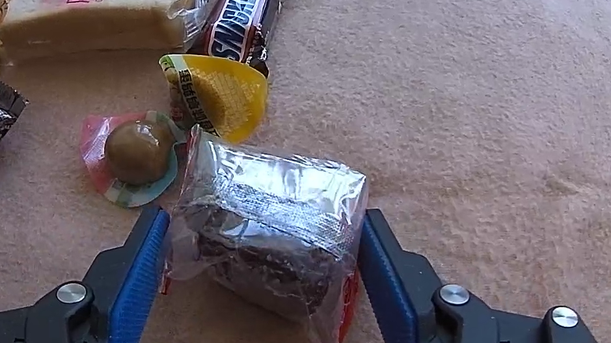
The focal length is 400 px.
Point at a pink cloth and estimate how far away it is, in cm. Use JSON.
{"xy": [485, 125], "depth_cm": 14.8}
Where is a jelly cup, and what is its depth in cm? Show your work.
Pixel: (217, 93)
Endpoints: (167, 82), (265, 111)
Span in pixels = sqrt((265 - 167)**2 + (111 - 82)**2) = 102 px
Real span ~ 3.7 cm
Distance from the camera = focal length * real span / span in pixels = 400 * 3.7 / 102 = 14.5 cm
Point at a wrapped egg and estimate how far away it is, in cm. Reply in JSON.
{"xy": [133, 159], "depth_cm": 14.0}
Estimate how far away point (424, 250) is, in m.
0.120
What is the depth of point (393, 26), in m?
0.186
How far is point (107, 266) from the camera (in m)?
0.086
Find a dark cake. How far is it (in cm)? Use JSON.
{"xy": [269, 223], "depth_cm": 10.1}
